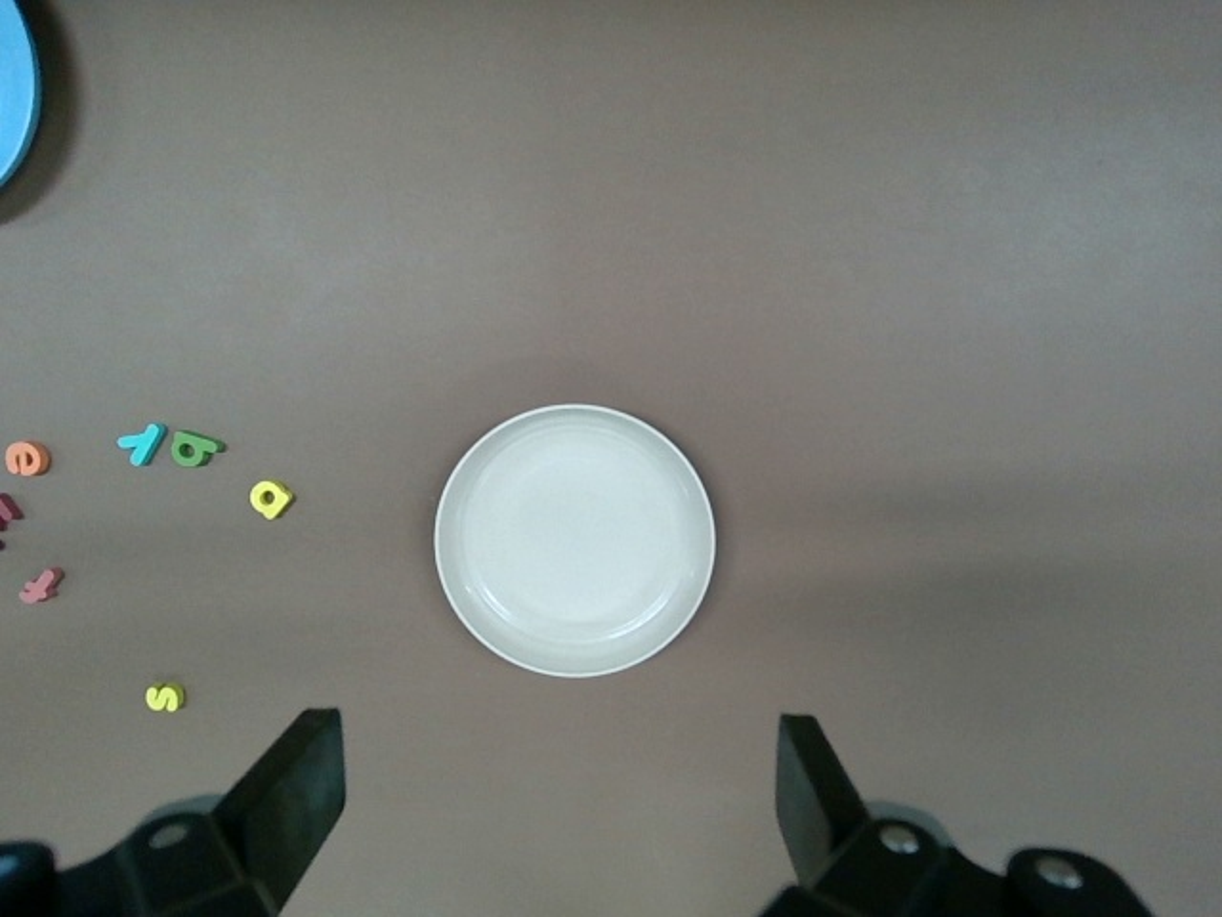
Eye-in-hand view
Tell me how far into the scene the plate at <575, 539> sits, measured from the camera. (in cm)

54.2 centimeters

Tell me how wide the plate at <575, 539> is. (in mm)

198 millimeters

